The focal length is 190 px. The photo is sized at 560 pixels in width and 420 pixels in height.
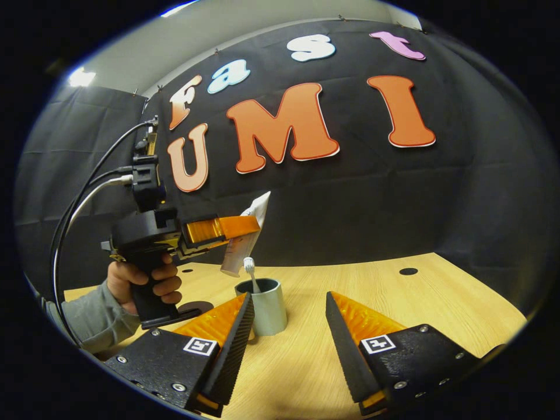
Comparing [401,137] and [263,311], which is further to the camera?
[401,137]

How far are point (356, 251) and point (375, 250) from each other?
0.064 m

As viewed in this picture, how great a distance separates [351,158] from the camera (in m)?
0.483

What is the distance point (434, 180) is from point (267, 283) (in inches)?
20.87

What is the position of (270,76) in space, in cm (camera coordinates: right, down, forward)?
(-4.0, -54.6, 51.1)

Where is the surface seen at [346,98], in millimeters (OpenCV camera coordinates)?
(195, -382, 440)

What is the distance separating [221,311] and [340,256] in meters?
0.513

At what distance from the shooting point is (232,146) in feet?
2.024

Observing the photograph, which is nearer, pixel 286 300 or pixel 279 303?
pixel 279 303

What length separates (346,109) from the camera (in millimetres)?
450

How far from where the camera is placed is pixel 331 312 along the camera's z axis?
117 millimetres

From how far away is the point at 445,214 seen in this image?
15.55 inches

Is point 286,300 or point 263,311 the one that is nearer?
point 263,311

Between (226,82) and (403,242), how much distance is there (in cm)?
93.6

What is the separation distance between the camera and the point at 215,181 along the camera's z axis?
2.225ft

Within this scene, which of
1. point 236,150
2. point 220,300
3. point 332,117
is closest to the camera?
point 220,300

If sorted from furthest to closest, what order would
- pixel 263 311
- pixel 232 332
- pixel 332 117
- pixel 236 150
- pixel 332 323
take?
pixel 236 150 > pixel 332 117 > pixel 263 311 > pixel 332 323 > pixel 232 332

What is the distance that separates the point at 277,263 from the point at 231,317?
563 millimetres

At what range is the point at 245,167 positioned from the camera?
61.3 centimetres

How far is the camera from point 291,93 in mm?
495

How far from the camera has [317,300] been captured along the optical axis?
0.343 m

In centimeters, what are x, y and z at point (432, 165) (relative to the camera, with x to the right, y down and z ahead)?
(43.2, -15.0, 38.8)

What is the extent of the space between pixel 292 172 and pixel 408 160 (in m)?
0.349
